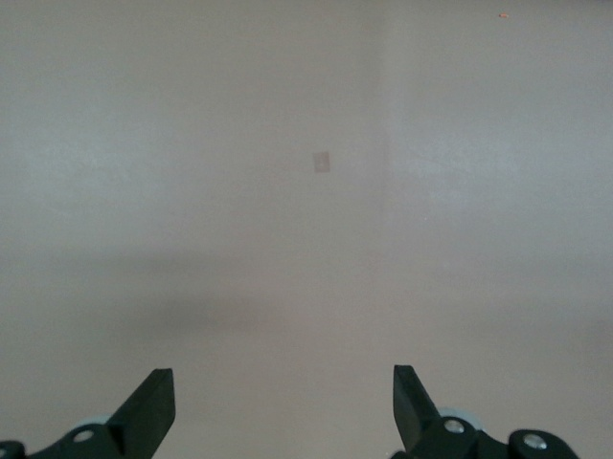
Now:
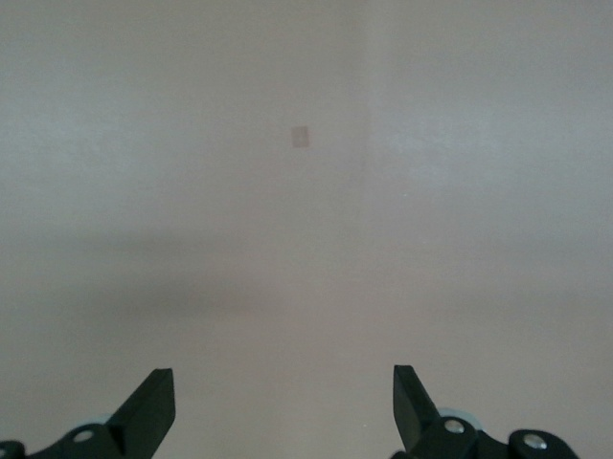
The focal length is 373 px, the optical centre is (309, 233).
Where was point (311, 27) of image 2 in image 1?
[332, 57]
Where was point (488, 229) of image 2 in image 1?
[511, 252]
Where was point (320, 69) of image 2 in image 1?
[341, 97]
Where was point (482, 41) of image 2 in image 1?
[499, 68]
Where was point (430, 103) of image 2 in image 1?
[449, 129]
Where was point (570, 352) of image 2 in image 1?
[600, 380]
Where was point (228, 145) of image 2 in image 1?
[251, 171]
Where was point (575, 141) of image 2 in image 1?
[596, 164]
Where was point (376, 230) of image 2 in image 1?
[397, 254]
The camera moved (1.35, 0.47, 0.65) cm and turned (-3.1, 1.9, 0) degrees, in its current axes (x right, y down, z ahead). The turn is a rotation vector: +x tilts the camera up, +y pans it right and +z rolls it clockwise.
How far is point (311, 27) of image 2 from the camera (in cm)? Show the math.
In image 1: (332, 57)
Lens distortion: small
With the camera's turn undone = (332, 57) rotated by (3.1, -1.9, 0) degrees = (320, 32)
Disparity in x = 320 − 311 = 9 px, too small to triangulate
Estimated depth ≈ 51.9 cm
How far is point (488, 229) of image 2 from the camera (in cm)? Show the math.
In image 1: (511, 252)
Lens distortion: small
With the camera's turn undone = (511, 252) rotated by (3.1, -1.9, 0) degrees = (495, 232)
Disparity in x = 495 − 488 = 7 px, too small to triangulate
Estimated depth ≈ 56.8 cm
